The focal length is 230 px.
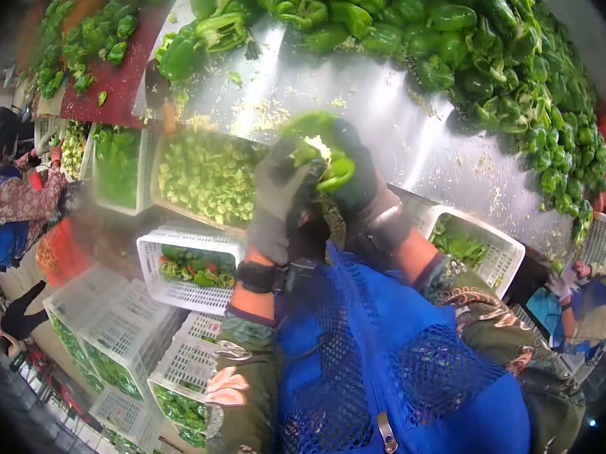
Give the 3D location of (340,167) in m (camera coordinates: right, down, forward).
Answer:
(0.045, -0.070, 0.269)

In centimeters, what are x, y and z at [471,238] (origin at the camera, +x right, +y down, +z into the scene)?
(64.6, 5.6, 72.4)

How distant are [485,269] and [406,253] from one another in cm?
80.8

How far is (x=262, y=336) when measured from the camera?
279 millimetres

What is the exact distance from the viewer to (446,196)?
0.549 meters

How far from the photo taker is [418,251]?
27.2 centimetres

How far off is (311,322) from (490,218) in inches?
25.25

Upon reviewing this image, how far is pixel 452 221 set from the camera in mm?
722

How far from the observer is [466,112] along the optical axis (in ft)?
1.532

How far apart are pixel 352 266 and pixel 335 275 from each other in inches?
1.28

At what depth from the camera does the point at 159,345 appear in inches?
36.06

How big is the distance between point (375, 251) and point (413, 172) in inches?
12.61

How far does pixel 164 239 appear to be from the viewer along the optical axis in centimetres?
90.5

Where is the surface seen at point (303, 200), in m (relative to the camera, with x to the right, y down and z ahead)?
(0.001, -0.028, 0.249)

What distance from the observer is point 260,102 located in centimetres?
47.6

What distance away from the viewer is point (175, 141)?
0.764m
